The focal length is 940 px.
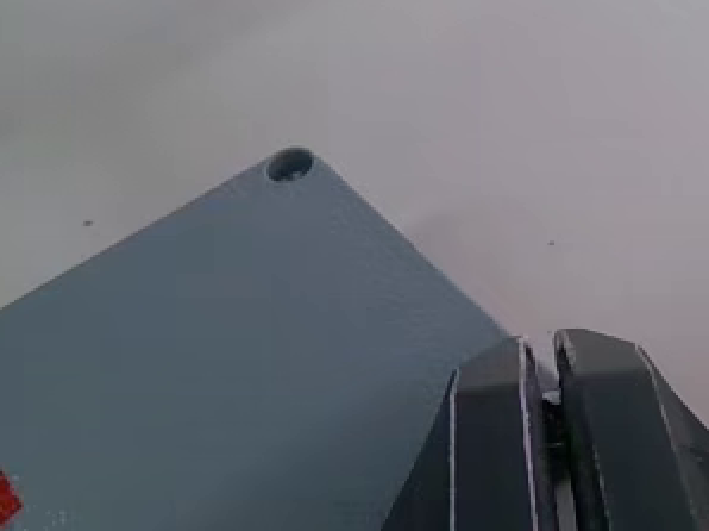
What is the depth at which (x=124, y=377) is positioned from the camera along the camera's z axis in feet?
0.390

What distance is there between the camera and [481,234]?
0.204 m

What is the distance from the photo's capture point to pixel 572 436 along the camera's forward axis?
88mm

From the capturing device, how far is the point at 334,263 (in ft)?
0.410

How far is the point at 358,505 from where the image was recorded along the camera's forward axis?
97mm

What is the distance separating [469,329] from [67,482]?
0.162 feet

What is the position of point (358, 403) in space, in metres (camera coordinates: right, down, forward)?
(0.001, 0.016, 0.107)

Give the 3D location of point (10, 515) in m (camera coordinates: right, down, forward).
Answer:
(-0.038, 0.028, 0.109)

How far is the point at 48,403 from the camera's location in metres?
0.119

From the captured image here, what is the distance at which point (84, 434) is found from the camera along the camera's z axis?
4.50 inches

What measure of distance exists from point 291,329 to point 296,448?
1.8cm

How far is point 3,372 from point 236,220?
0.118 feet

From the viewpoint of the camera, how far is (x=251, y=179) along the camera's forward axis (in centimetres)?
14.0

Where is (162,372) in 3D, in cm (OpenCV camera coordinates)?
(-2.3, 1.3, 11.8)

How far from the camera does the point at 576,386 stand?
9.5 centimetres
